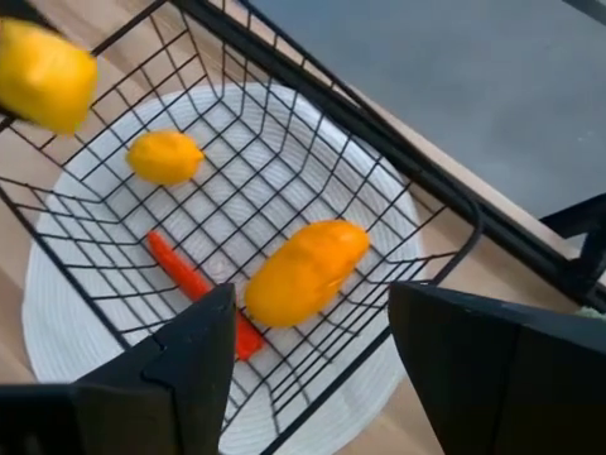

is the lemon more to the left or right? left
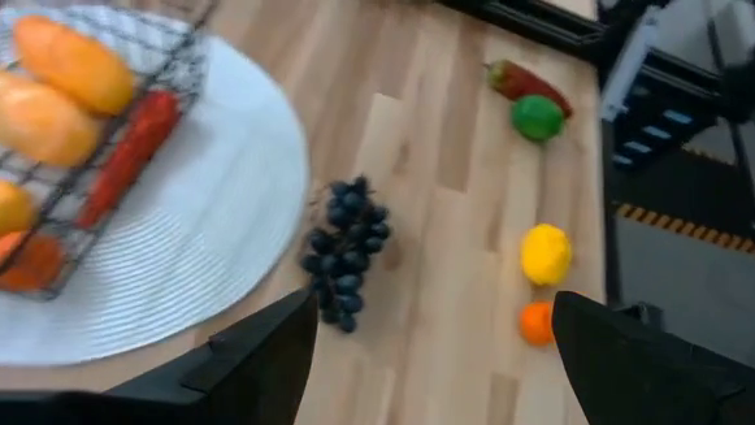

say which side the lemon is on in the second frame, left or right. right
